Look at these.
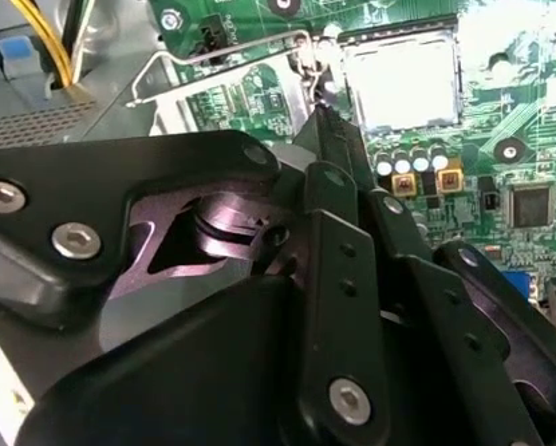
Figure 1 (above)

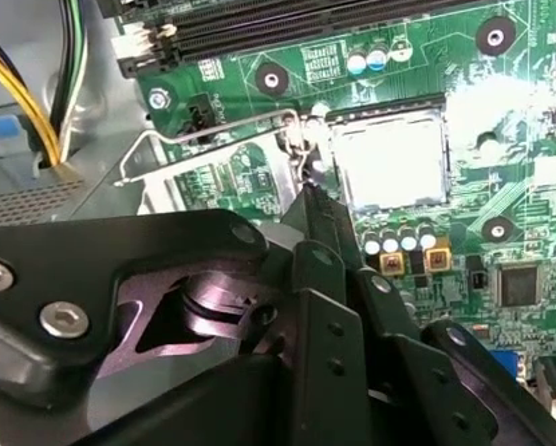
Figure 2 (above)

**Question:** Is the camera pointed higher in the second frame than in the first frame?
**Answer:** Yes.

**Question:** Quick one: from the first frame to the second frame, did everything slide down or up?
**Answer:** Down.

